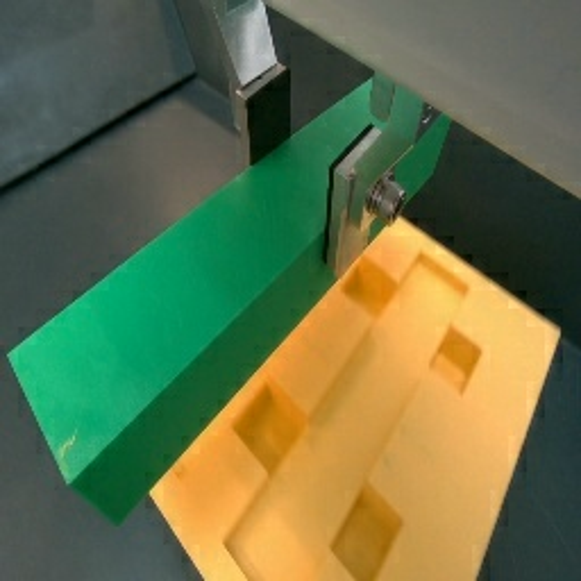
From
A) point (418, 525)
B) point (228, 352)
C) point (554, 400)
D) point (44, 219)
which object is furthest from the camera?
point (44, 219)

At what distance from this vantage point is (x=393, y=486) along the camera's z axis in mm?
186

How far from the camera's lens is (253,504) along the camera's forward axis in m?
0.185

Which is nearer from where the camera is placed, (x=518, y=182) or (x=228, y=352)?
(x=228, y=352)

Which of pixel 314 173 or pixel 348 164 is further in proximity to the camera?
pixel 314 173

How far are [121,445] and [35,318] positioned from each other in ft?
0.859

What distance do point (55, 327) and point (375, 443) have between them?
0.554 feet

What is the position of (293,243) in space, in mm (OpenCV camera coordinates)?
(3, -12, 122)

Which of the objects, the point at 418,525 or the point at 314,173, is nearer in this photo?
the point at 314,173

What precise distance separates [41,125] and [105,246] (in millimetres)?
149

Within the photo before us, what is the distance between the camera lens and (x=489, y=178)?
0.295 m

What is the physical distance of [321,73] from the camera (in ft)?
1.165

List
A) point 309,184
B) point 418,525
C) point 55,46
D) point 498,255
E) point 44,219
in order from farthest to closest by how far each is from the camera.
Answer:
point 55,46
point 44,219
point 498,255
point 418,525
point 309,184

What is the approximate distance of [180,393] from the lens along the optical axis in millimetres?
100

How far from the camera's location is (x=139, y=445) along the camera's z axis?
3.73 inches

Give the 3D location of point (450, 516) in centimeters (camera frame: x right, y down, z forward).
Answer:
(8.5, 8.7, 18.0)

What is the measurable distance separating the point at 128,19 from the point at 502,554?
0.548 metres

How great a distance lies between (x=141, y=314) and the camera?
106mm

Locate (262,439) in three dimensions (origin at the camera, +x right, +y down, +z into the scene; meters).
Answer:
(-0.014, 0.070, 0.220)

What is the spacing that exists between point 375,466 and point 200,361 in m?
0.129

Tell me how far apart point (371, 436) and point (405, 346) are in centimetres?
5.7

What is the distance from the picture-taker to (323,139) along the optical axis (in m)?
0.150

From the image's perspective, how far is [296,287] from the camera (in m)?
0.126
